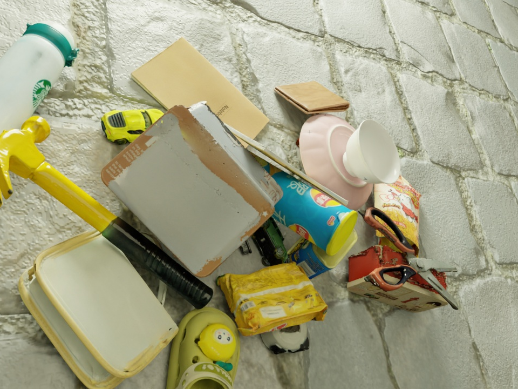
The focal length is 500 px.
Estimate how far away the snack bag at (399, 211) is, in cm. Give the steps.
Edge pixels: (395, 181), (393, 248)
Actual span ≈ 12.8 cm
Span in pixels = √((395 - 393)² + (248 - 181)²) = 67 px
Distance from the camera = focal length · actual span / span in pixels = 500 · 12.8 / 67 = 95.5 cm
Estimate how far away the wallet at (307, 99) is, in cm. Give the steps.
Edge pixels: (274, 88), (349, 106)
Actual span ≈ 14.6 cm
Span in pixels = √((349 - 274)² + (106 - 88)²) = 77 px
Distance from the camera = focal length · actual span / span in pixels = 500 · 14.6 / 77 = 94.8 cm
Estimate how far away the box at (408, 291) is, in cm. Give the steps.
Edge pixels: (348, 270), (447, 302)
Actual span ≈ 17.8 cm
Span in pixels = √((447 - 348)² + (302 - 270)²) = 104 px
Distance from the camera = focal length · actual span / span in pixels = 500 · 17.8 / 104 = 85.6 cm
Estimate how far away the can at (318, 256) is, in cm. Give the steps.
Edge pixels: (287, 252), (355, 242)
Actual span ≈ 10.7 cm
Span in pixels = √((355 - 287)² + (252 - 242)²) = 69 px
Distance from the camera = focal length · actual span / span in pixels = 500 · 10.7 / 69 = 77.5 cm
